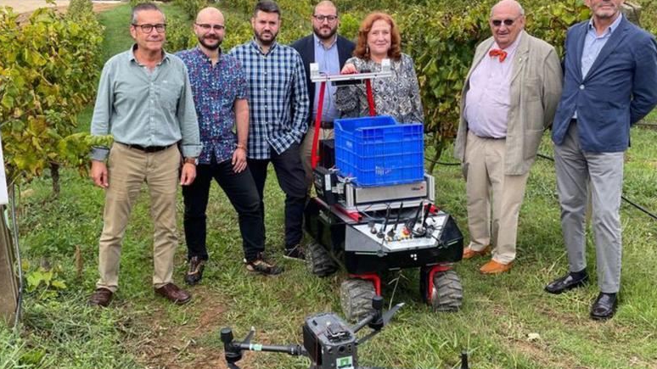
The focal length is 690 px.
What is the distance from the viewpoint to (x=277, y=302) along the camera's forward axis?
4.73 metres

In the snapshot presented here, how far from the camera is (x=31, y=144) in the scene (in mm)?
4172

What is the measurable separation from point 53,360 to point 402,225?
2169mm

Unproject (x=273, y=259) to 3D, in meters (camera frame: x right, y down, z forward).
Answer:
(-0.44, 0.61, 5.52)

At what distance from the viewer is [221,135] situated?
15.6 ft

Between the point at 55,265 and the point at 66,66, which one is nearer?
the point at 55,265

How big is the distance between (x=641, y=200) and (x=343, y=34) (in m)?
4.65

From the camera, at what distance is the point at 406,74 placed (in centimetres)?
504

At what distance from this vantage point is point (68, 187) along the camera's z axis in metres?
7.41

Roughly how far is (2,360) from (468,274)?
3.22m

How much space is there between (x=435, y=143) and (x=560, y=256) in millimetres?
2213

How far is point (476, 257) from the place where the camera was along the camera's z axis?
5538 mm

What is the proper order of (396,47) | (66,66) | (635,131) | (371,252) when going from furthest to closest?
(635,131)
(66,66)
(396,47)
(371,252)

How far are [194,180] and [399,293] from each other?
5.40ft

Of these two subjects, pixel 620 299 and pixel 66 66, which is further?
pixel 66 66

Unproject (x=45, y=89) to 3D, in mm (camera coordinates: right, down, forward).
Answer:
(-2030, -682, 4881)

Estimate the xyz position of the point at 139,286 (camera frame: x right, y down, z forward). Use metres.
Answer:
(-1.36, 0.73, 4.91)

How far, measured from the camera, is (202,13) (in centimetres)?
460

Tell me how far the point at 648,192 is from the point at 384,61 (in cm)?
390

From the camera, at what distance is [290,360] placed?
3895 millimetres

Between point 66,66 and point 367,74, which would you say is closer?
point 367,74

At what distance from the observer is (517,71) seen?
482 cm

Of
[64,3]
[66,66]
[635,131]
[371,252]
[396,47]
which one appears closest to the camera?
[371,252]
